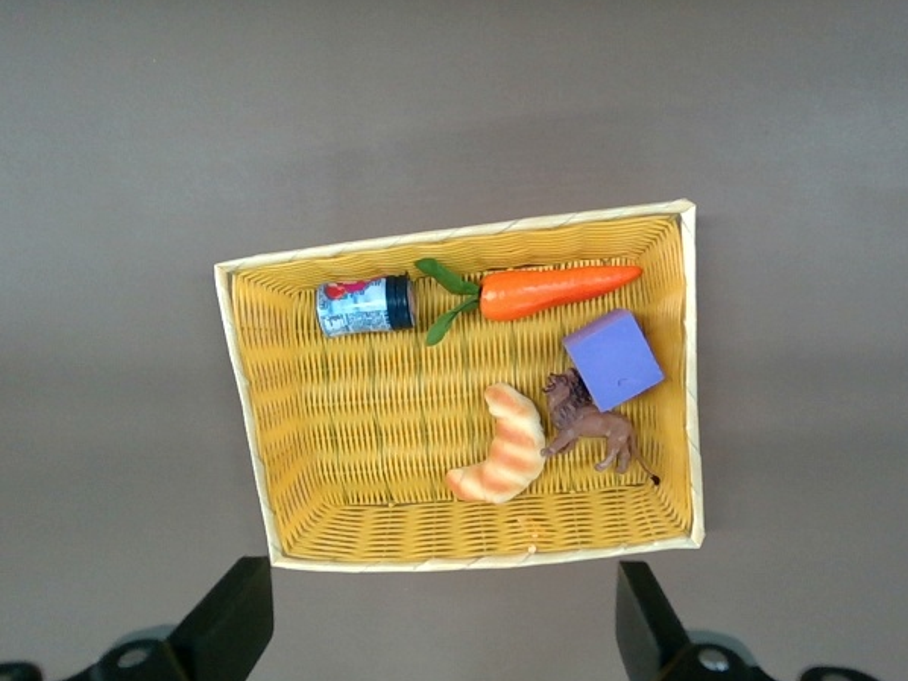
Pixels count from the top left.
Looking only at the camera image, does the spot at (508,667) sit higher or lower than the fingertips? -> lower
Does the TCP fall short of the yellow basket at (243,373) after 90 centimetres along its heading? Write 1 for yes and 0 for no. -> 0
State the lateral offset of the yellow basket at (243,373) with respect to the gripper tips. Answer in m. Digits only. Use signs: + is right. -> -0.197
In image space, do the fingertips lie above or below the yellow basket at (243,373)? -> below
